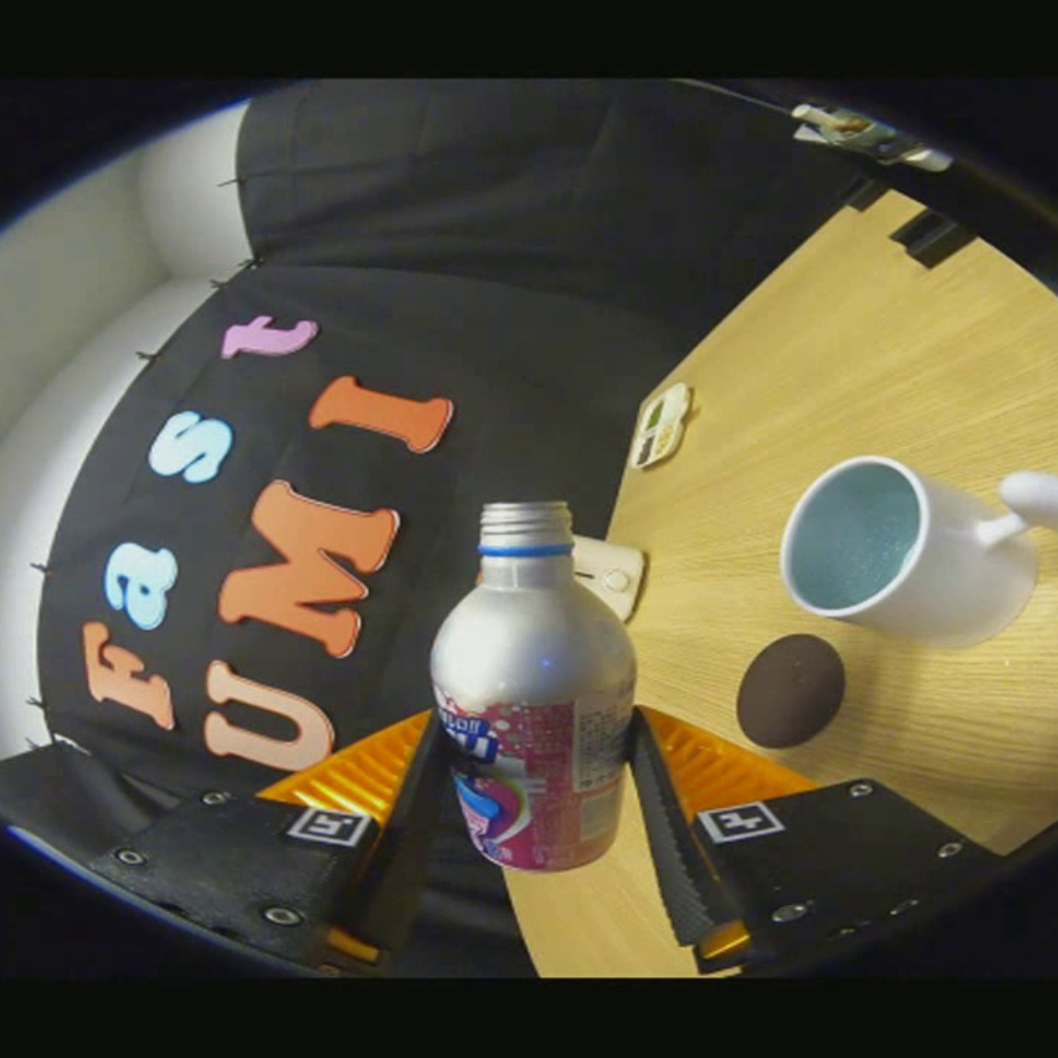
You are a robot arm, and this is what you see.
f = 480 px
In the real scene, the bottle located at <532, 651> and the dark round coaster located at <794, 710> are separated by 17.5 centimetres, point to point.
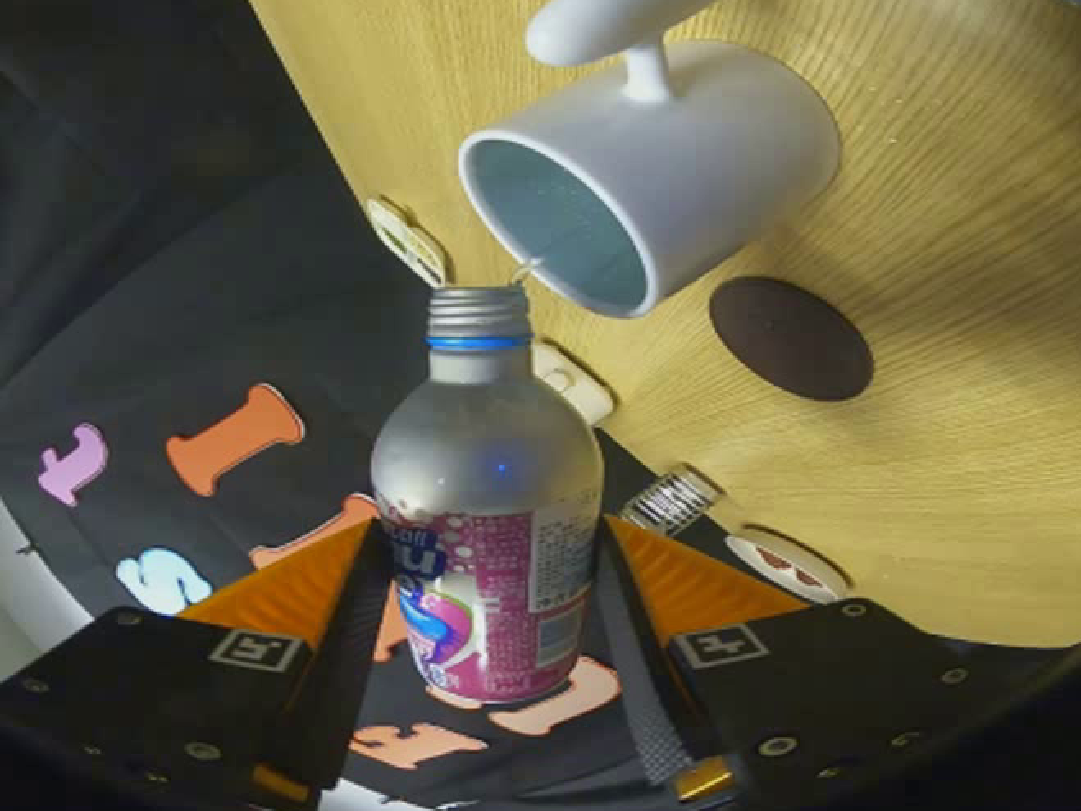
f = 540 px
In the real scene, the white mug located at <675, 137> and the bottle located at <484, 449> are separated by 8.5 centimetres, point to point.
